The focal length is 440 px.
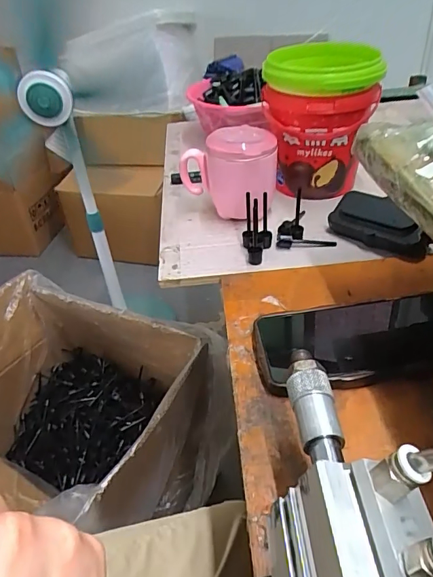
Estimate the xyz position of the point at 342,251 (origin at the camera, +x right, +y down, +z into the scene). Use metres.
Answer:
(0.133, -0.039, 0.464)

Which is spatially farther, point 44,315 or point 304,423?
point 44,315

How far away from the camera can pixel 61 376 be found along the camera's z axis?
40.76 inches

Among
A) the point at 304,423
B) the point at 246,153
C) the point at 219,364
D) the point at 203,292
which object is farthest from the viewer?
the point at 203,292

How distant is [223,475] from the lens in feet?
2.352

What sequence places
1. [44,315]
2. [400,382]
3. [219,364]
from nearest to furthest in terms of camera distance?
[400,382], [219,364], [44,315]

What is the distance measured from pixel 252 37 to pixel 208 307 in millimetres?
961

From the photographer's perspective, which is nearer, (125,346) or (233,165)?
(233,165)

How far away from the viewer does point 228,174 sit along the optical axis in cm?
49.5

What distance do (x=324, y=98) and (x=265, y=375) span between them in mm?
303

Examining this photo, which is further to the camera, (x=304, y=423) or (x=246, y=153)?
(x=246, y=153)

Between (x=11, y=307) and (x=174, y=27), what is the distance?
3.496 feet

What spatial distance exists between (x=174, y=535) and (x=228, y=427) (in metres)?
0.339

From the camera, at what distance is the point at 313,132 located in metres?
0.487

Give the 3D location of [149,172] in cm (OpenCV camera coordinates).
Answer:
(-25.7, -44.5, 168.6)

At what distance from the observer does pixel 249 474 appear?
280mm

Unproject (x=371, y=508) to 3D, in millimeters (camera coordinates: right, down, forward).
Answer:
(59, 84, 168)

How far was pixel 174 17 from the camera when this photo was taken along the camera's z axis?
56.09 inches

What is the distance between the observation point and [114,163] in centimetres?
177.0

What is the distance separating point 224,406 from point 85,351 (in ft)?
1.459

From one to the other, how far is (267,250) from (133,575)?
1.092 feet

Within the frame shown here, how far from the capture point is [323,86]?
17.63 inches

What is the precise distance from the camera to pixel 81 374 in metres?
0.987
